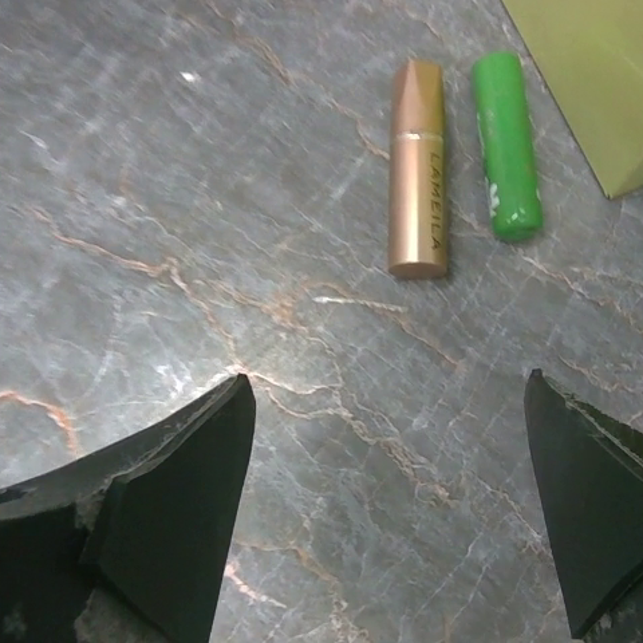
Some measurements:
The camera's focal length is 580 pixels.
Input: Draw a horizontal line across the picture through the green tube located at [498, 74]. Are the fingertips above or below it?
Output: The fingertips appear below the green tube located at [498, 74] in the picture.
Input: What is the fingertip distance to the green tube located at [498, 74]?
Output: Looks like 13.2cm.
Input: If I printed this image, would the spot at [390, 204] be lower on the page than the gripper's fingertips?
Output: No.
